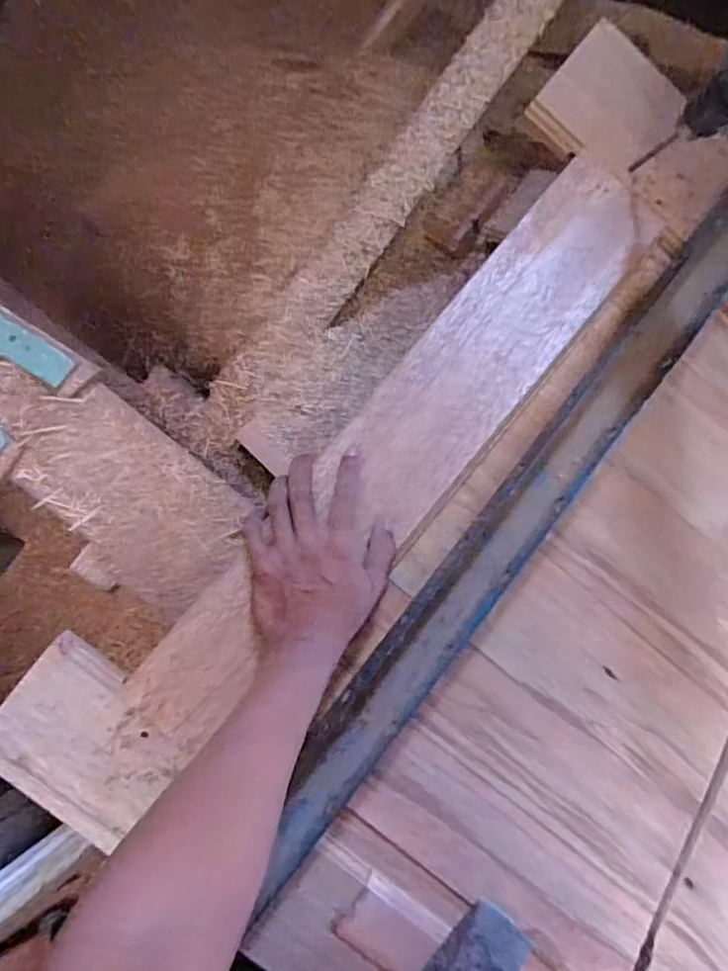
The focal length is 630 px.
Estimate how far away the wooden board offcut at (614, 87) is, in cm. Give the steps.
Endpoints: (646, 57), (558, 154)
True size ≈ 11.8 cm
Apparent size = √((646 − 558)² + (154 − 57)²) = 131 px
Depth = focal length × true size / apparent size = 630 × 11.8 / 131 = 56.7 cm
